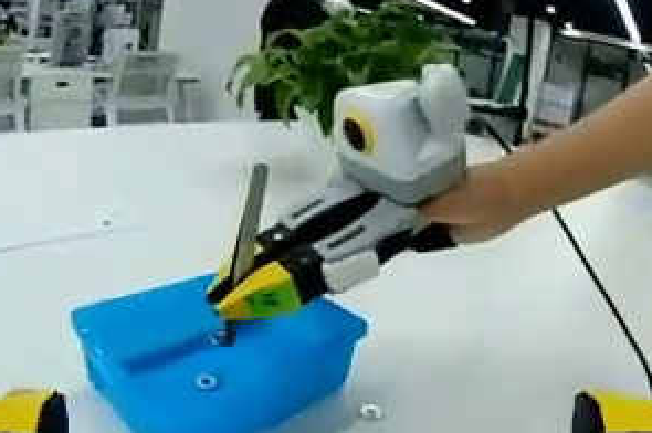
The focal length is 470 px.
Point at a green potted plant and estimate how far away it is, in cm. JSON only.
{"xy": [383, 45], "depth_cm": 73.9}
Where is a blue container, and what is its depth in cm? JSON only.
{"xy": [182, 381], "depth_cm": 28.9}
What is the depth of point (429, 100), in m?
0.259
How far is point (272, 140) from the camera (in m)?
1.165
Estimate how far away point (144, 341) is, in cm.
30.3
